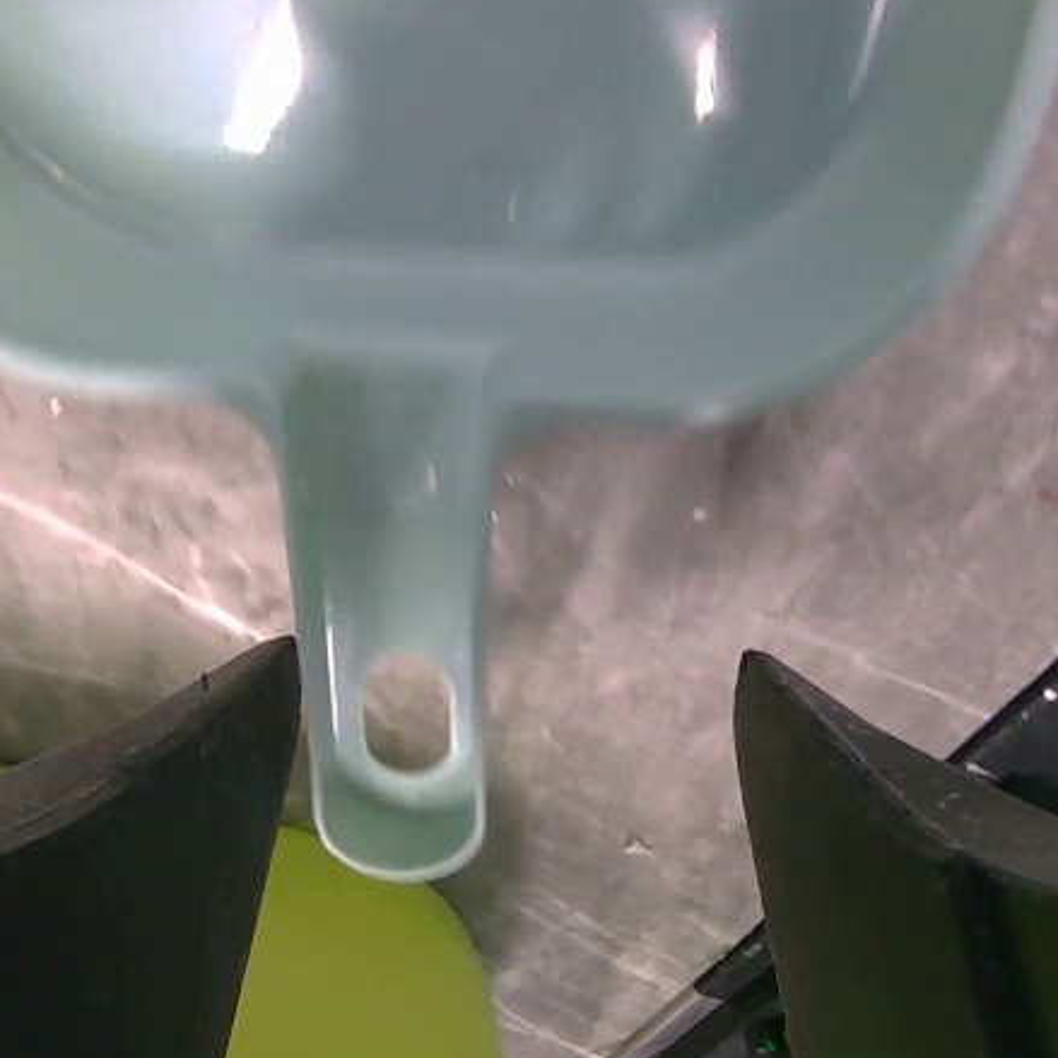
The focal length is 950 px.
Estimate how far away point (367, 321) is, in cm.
13.9
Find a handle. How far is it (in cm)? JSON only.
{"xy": [384, 447], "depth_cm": 15.1}
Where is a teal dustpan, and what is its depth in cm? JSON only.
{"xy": [410, 218], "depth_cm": 13.2}
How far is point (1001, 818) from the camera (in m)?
0.09
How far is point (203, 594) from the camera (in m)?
0.18
